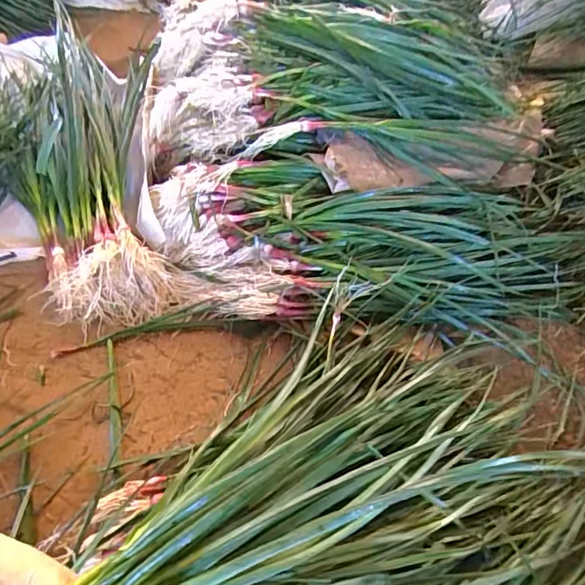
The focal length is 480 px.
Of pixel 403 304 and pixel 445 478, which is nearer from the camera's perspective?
pixel 445 478

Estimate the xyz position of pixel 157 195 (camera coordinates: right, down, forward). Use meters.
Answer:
(-0.198, -0.143, 0.705)

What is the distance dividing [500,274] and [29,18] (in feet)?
3.724

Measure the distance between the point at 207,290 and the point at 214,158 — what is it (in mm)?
211

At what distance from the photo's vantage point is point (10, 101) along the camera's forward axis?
0.862 m

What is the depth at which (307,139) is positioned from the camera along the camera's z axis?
72.7 centimetres

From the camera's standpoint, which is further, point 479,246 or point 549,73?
point 549,73

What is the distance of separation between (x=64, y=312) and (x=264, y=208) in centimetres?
31.1

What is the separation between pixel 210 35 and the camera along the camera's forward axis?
739 millimetres

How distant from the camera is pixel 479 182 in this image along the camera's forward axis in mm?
769

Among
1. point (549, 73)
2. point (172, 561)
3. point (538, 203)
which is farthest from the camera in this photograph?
point (549, 73)

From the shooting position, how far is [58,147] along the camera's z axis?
2.569ft

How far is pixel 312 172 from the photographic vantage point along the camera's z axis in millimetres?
707

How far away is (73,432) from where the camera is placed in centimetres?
56.9

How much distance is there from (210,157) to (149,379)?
1.134ft

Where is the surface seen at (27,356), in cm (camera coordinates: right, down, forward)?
(-34.7, 8.3, 62.9)

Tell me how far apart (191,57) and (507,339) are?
0.649m

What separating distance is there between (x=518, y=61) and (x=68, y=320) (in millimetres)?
1061

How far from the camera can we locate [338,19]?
767 millimetres

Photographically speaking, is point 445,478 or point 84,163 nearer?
point 445,478

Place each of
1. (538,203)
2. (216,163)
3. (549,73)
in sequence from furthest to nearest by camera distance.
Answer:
(549,73)
(538,203)
(216,163)

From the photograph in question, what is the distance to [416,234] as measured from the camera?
0.681 metres

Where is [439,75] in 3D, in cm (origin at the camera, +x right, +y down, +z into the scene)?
(23.5, -34.8, 77.1)
